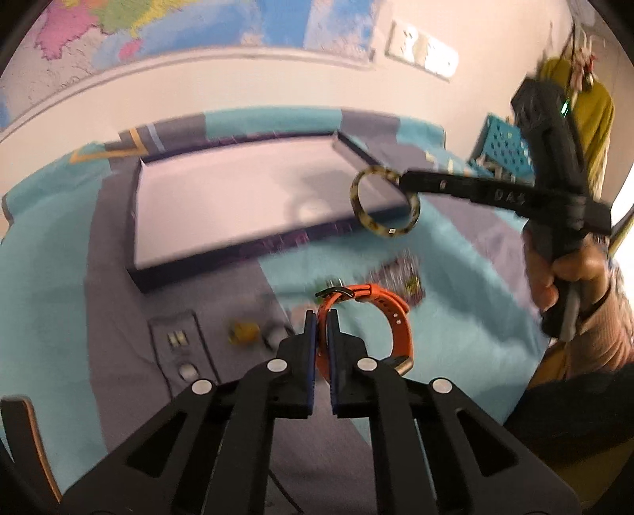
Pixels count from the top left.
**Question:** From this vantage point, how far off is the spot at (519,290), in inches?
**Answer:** 9.5

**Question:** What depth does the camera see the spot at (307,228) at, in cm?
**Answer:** 20.2

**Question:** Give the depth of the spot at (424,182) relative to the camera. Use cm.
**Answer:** 17.1

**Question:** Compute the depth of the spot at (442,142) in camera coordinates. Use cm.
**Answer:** 58.3

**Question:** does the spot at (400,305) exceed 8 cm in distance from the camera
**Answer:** yes

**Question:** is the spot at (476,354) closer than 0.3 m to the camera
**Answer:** yes

